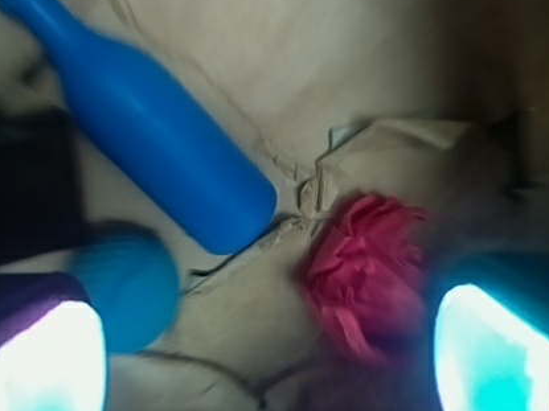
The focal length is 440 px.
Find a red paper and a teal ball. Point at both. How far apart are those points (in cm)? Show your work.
Red paper: pixel (365, 271), depth ≈ 15.0 cm
Teal ball: pixel (127, 284), depth ≈ 13.8 cm
Gap in the image plane ≈ 7.9 cm
Depth gap = 15.0 − 13.8 = 1.2 cm
Straight-line distance = √(gap in the image plane² + depth gap²) = √(7.9² + 1.2²) = 8.0 cm
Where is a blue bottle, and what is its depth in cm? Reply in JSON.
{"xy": [144, 134], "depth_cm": 13.3}
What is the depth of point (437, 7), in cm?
16.7
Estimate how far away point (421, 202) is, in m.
0.180
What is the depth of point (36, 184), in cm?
13.1
